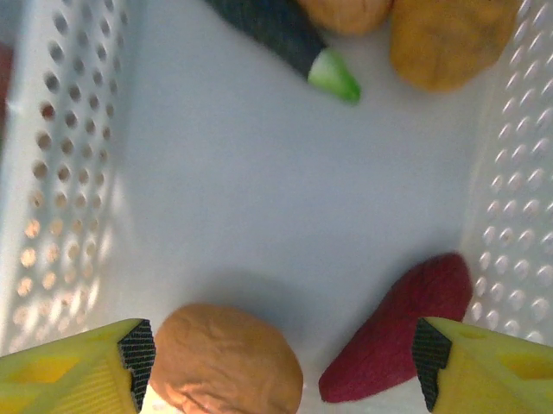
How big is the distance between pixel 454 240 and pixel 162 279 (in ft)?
0.630

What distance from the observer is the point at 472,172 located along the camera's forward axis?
211 mm

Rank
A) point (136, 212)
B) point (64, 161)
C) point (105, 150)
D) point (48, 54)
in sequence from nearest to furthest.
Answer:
point (48, 54) → point (64, 161) → point (105, 150) → point (136, 212)

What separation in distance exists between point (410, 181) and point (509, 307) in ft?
0.292

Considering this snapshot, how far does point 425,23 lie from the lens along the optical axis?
16.8 cm

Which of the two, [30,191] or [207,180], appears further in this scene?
[207,180]

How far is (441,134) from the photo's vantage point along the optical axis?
213 mm

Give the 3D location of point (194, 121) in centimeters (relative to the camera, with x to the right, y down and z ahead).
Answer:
(-5.6, -6.1, 22.9)

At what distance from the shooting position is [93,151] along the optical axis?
0.648 feet

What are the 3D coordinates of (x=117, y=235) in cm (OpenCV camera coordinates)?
(-11.1, 1.8, 23.3)

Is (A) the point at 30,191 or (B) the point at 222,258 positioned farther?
(B) the point at 222,258

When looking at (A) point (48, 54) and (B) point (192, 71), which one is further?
(B) point (192, 71)

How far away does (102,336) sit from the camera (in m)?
0.079

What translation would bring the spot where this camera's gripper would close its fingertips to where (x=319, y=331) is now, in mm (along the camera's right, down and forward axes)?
(26, 44, 127)

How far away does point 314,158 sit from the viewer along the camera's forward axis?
0.220 metres

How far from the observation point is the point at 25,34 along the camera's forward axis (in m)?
0.151

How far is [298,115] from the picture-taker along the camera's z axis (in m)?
0.221

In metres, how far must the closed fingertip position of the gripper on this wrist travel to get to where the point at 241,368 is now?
0.096

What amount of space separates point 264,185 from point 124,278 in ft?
0.381

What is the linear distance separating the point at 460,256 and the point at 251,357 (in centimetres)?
13.2

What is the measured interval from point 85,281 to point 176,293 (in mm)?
57

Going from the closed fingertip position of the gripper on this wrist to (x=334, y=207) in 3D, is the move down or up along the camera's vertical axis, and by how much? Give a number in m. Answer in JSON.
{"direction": "up", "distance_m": 0.037}

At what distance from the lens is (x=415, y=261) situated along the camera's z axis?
0.214m

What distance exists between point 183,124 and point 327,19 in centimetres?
11.2

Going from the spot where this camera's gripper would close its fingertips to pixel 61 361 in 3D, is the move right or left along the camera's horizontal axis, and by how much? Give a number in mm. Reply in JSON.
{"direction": "left", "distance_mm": 47}

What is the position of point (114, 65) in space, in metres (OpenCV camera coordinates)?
(-0.103, -0.092, 0.211)

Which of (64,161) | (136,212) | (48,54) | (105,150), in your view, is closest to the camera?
(48,54)
